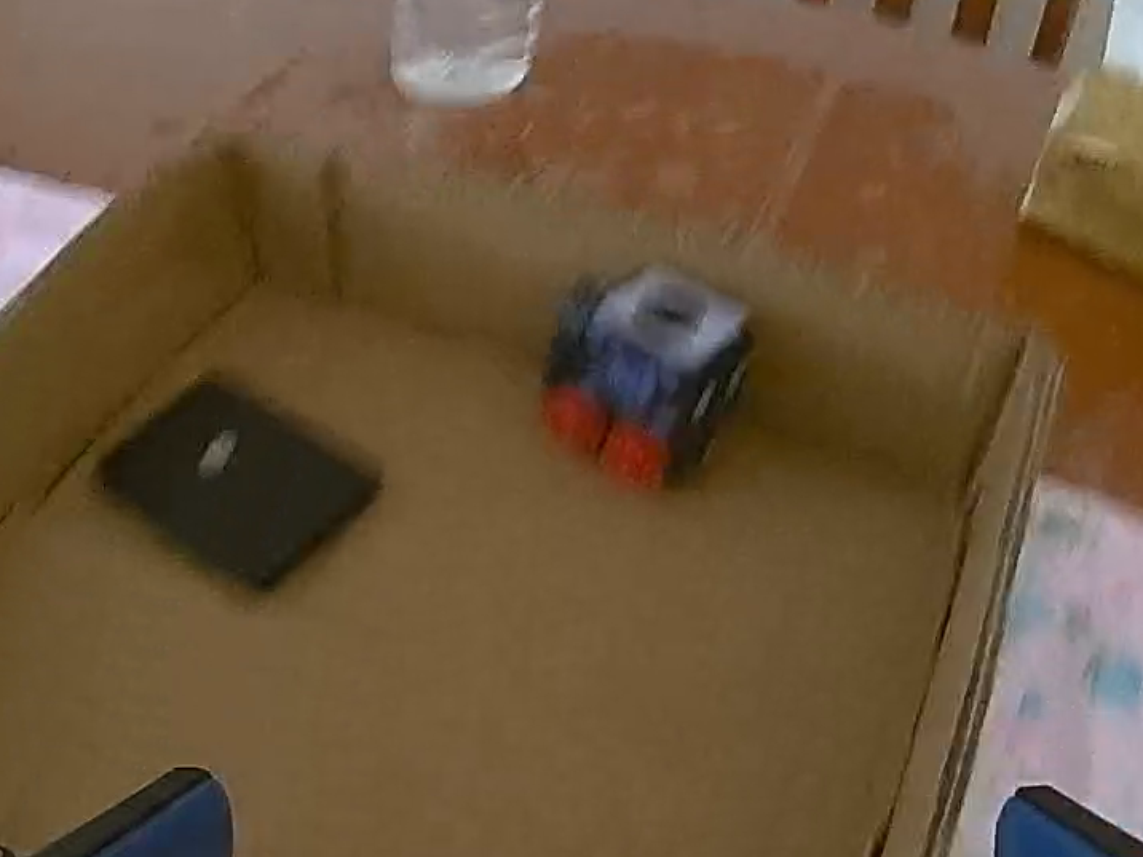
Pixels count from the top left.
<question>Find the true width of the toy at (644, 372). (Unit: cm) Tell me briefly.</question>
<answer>The width of the toy at (644, 372) is 5 cm.</answer>
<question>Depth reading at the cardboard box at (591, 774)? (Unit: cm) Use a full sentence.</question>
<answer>The cardboard box at (591, 774) appears at a camera distance of 27 cm.</answer>
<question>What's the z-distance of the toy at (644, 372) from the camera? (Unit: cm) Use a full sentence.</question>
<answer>As far as I can tell, the toy at (644, 372) is 30 cm from the camera.</answer>
